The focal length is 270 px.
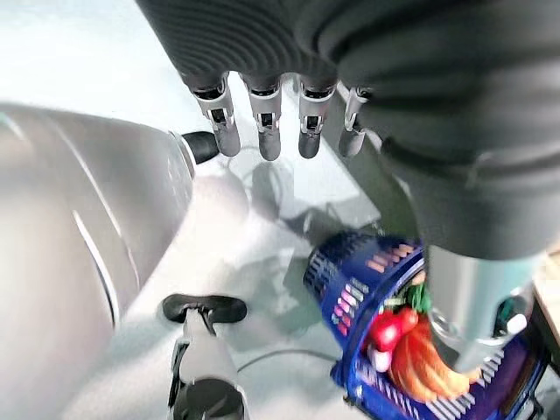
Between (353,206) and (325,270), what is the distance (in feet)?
0.772

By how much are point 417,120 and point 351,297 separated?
471mm

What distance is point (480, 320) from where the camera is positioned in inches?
2.98

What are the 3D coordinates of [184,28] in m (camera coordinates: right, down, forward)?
(-0.023, -0.046, 0.064)

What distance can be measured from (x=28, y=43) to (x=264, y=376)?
0.914 metres

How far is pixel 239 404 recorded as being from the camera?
13.53 inches

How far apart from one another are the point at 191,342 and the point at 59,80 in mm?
548

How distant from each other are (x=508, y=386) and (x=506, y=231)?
76.7 cm

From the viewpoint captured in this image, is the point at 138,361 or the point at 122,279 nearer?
the point at 122,279

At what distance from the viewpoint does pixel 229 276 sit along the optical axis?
68.8 cm

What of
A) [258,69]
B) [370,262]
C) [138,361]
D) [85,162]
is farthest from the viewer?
[138,361]

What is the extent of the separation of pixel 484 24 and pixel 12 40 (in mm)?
761

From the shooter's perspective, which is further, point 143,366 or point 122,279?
point 143,366

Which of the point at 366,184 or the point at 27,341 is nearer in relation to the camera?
the point at 27,341

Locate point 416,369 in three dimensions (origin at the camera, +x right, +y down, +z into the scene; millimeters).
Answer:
(279, 302, 586)

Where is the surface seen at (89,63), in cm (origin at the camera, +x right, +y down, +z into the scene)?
(-37.6, -31.6, 53.0)

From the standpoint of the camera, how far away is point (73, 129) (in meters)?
0.122

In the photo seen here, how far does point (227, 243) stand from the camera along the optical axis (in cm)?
67.0

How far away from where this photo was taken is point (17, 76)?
0.504m

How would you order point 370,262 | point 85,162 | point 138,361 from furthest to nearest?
point 138,361
point 370,262
point 85,162

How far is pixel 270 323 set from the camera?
752 mm

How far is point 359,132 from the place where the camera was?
0.148 meters

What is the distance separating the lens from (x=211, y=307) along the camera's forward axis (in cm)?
64.0
